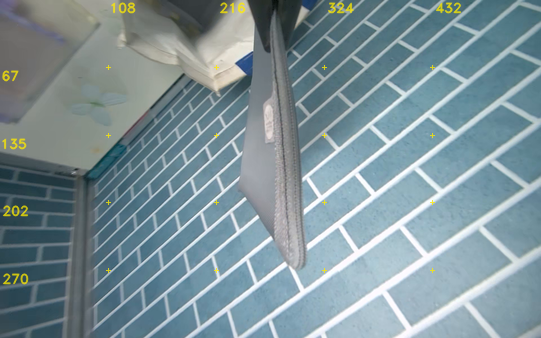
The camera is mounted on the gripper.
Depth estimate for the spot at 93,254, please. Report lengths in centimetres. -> 49.3 cm
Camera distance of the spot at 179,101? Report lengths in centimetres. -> 53.9 cm
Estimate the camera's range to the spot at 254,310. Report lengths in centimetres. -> 29.0 cm
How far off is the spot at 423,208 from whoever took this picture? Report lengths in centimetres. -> 24.4 cm
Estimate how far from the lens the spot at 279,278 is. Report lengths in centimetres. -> 28.9 cm
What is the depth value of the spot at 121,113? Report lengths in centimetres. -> 50.4 cm
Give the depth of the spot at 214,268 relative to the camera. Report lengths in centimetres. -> 34.0 cm
